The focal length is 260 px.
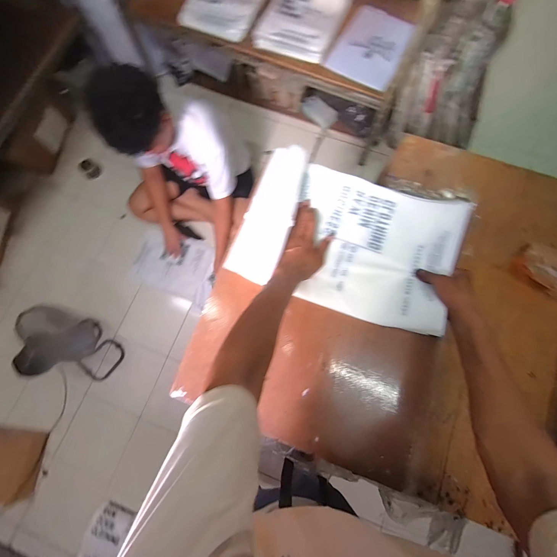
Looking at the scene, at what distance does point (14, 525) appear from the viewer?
104.8 centimetres

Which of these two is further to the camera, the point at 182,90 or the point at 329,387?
the point at 182,90

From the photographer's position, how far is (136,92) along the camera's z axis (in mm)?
771

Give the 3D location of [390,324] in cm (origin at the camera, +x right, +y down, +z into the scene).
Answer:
(21.0, 8.7, 49.5)

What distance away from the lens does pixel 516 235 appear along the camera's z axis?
0.584 metres

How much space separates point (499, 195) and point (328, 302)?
46.8 cm

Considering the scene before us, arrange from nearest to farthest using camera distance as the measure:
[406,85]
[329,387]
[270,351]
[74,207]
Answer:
[270,351]
[329,387]
[406,85]
[74,207]

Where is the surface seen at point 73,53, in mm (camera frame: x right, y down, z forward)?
(-1039, -1141, 1331)

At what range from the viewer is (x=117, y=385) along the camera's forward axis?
1.234 m

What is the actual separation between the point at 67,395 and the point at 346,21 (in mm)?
2087

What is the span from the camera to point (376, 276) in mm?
543

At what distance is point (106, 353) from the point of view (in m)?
1.246

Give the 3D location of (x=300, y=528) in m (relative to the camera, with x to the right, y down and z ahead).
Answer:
(0.025, 0.277, 0.290)

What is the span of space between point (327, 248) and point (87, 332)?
1124 millimetres

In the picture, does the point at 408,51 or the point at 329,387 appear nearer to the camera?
the point at 329,387

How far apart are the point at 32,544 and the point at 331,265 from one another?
1.625 metres

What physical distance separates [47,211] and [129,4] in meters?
1.095

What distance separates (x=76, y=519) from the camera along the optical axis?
1089mm

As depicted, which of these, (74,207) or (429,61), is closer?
(429,61)

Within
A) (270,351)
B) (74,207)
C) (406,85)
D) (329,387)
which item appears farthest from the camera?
(74,207)

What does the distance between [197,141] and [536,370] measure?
1176mm

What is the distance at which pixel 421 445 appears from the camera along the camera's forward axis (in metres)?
0.484

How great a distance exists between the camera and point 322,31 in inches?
43.96
